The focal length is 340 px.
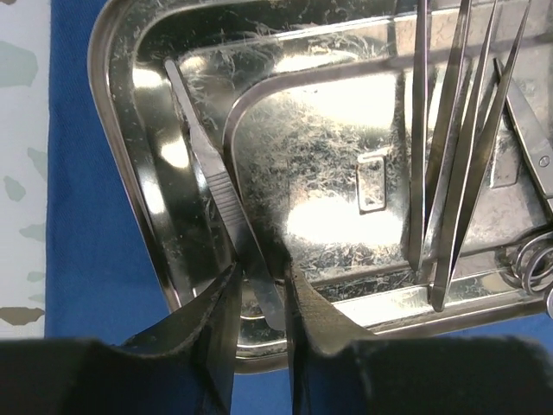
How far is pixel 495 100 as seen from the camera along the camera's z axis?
0.131 meters

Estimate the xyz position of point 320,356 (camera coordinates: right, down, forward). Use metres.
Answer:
(0.005, 0.021, 0.047)

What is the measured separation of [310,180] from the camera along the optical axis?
13.5cm

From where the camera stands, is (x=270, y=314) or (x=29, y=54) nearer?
(x=29, y=54)

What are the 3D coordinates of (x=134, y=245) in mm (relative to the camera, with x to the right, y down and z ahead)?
(-61, 15, 139)

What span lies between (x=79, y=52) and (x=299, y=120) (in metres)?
0.076

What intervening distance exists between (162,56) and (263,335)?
0.126m

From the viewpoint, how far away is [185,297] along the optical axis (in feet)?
0.480

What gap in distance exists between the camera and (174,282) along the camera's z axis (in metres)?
0.144

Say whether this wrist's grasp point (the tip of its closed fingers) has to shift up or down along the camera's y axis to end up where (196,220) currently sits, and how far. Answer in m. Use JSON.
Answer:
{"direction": "up", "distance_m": 0.020}

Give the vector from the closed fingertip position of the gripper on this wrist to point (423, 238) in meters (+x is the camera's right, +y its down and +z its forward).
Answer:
(0.072, -0.012, 0.002)

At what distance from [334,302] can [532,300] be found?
109mm

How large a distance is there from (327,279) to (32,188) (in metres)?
0.126

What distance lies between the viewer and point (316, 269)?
15.1 cm

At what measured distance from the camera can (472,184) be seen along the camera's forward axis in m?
0.141

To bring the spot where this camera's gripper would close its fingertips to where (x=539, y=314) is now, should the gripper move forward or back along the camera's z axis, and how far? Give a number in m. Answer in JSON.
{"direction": "forward", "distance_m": 0.032}

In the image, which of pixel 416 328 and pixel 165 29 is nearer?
pixel 165 29

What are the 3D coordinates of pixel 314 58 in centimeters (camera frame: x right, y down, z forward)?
(1.2, -5.4, 11.9)

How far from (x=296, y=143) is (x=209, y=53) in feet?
0.144

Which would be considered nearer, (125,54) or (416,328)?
(125,54)

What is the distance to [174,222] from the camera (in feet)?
0.442

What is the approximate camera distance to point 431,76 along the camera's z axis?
0.414ft

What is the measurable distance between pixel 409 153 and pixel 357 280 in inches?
2.42

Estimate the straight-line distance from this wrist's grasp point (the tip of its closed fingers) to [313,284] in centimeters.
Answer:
2.5

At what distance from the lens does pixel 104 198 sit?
12.9 centimetres

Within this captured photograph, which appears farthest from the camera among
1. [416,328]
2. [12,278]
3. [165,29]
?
[416,328]

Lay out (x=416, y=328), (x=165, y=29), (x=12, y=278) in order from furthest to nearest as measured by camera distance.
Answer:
(x=416, y=328)
(x=12, y=278)
(x=165, y=29)
